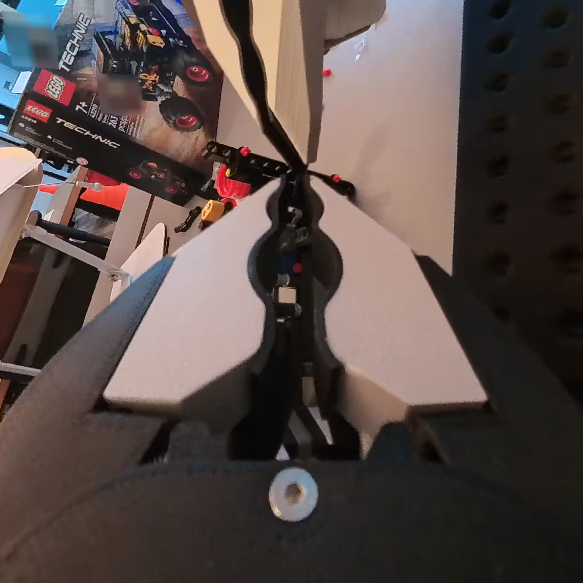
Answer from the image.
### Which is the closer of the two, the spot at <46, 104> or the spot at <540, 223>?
spot at <540, 223>

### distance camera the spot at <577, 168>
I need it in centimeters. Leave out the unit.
13.5

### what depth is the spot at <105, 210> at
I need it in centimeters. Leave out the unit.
204.2

